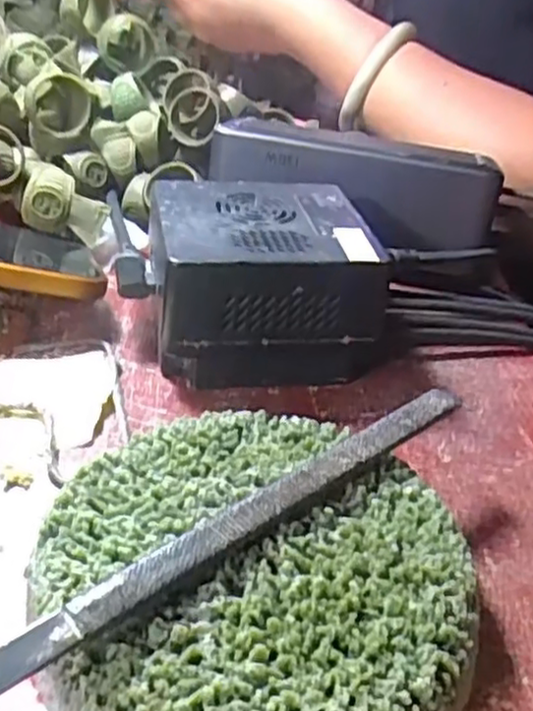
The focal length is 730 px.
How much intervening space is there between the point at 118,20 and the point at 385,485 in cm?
28.6

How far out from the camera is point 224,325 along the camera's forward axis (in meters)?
0.245

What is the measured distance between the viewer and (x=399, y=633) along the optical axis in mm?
152

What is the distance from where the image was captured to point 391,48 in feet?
1.395

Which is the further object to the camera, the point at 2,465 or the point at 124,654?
the point at 2,465

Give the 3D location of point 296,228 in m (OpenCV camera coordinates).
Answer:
(0.011, -0.045, 0.262)

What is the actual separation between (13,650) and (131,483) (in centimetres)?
5.5

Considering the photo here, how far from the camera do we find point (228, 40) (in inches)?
20.25

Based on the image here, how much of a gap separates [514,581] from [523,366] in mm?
117

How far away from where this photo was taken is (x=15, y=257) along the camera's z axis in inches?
12.67

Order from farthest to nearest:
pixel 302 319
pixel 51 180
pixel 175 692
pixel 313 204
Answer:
pixel 51 180 → pixel 313 204 → pixel 302 319 → pixel 175 692

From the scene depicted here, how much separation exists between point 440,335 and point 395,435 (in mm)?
109

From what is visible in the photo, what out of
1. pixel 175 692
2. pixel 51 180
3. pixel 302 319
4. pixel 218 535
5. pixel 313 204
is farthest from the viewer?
pixel 51 180

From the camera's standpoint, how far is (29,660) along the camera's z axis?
0.131 metres

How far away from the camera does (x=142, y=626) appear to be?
0.148 metres

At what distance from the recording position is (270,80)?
21.91 inches

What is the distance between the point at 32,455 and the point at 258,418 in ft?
0.223

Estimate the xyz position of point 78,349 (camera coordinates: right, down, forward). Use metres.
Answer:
(-0.070, -0.002, 0.270)

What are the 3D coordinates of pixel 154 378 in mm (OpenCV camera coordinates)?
(-40, 8, 260)

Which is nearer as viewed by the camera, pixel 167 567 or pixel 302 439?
pixel 167 567

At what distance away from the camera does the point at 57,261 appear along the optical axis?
32.0cm

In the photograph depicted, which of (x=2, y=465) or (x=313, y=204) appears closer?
(x=2, y=465)

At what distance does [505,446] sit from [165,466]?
0.406ft
